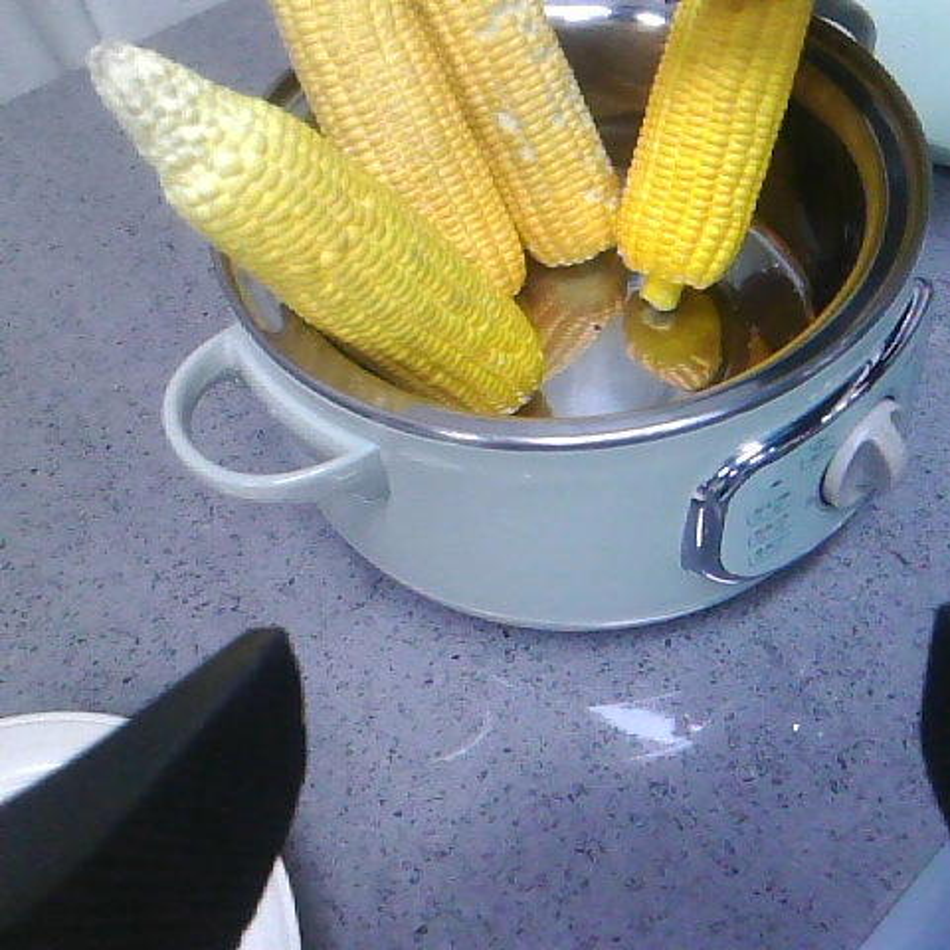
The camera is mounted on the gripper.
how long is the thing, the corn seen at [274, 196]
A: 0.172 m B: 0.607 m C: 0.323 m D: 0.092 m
A: 0.172 m
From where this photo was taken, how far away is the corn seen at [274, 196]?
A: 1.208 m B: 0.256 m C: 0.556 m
B: 0.256 m
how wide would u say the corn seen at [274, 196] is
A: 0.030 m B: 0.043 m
B: 0.043 m
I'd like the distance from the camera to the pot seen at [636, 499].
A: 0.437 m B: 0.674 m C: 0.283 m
C: 0.283 m
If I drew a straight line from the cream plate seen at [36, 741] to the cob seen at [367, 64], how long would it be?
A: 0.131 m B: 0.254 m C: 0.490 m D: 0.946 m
B: 0.254 m
